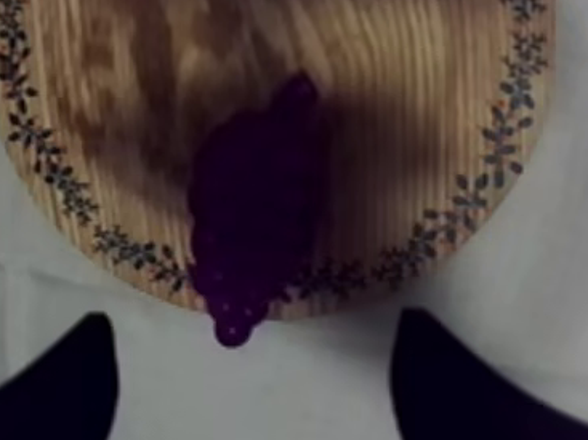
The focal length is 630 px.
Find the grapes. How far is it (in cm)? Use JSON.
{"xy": [260, 205], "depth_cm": 27.5}
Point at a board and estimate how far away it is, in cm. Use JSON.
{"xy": [202, 20], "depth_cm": 30.6}
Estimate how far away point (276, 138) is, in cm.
27.4
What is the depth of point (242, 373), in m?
0.349
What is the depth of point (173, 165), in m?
0.326
